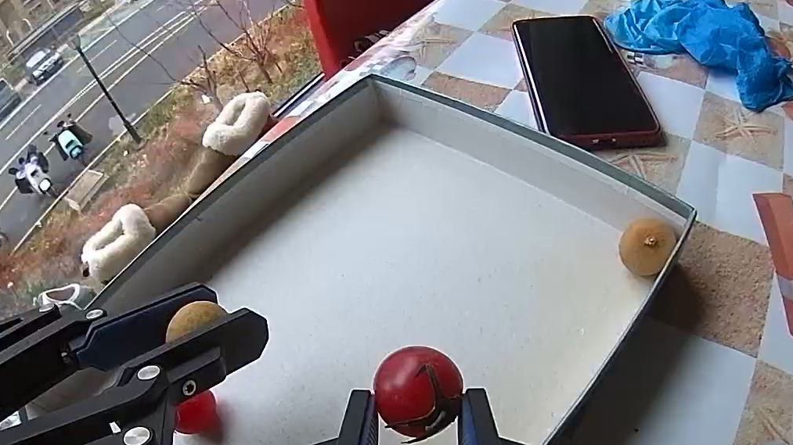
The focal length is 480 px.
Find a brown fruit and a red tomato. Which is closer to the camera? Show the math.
Brown fruit: at (194, 320), depth ≈ 15.2 cm
Red tomato: at (417, 390), depth ≈ 11.2 cm
Comparison: 11.2 < 15.2
Answer: red tomato
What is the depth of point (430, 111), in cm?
27.0
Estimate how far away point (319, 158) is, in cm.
28.6
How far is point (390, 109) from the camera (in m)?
0.29
